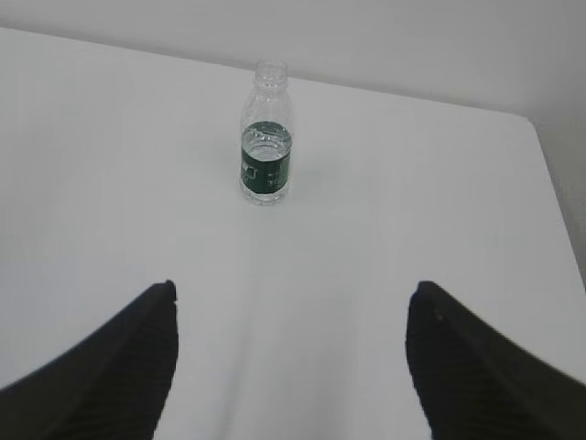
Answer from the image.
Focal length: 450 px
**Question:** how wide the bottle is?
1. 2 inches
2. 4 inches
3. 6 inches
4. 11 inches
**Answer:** 1

